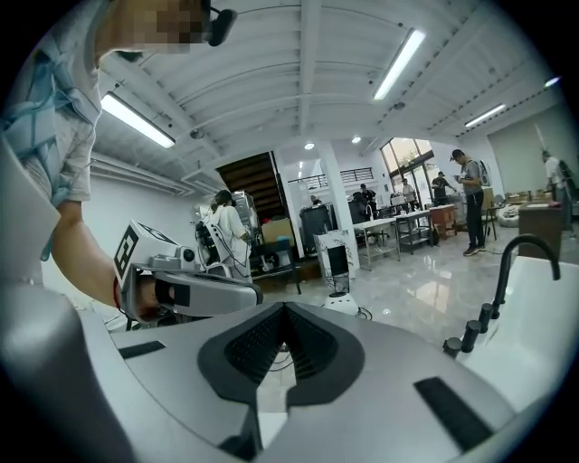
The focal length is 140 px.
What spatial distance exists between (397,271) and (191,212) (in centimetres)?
497.5

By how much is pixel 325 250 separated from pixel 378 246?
1.384 m

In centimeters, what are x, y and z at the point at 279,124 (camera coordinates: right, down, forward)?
(-13.6, -203.0, 210.4)

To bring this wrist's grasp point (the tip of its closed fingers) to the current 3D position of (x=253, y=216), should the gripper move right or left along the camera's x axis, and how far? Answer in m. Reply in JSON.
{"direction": "left", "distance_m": 0.699}

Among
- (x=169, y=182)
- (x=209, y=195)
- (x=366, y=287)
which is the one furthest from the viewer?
(x=209, y=195)

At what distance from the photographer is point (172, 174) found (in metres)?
2.459

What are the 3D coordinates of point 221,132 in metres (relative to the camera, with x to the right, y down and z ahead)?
(-1.145, -1.796, 1.929)

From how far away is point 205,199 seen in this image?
4.235m

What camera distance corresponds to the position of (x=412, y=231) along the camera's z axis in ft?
7.703

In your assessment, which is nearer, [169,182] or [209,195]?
[169,182]

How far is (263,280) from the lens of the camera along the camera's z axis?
2.467 m

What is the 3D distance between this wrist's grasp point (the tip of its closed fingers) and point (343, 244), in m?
1.999

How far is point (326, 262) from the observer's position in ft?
6.351

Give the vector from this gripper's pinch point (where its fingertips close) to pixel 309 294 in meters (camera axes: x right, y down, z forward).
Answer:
(0.349, 0.825, 1.790)

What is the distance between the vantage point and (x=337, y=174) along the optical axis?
2312 millimetres

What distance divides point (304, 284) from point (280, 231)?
102.1 cm

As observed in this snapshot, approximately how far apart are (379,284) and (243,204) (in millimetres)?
2701

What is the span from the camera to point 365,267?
227.2 cm

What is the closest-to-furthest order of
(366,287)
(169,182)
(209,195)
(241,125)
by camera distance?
1. (366,287)
2. (241,125)
3. (169,182)
4. (209,195)

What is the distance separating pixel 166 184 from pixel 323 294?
11.819 ft

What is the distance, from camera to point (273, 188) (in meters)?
3.656

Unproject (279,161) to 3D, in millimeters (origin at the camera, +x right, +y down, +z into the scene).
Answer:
(-151, -1492, 2575)

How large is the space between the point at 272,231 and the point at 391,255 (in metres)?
2.475

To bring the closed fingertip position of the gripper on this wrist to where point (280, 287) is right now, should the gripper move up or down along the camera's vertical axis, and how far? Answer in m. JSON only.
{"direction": "down", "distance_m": 0.904}

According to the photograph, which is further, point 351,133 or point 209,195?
point 209,195

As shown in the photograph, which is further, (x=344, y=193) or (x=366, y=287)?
(x=344, y=193)

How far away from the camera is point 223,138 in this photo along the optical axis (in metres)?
2.098
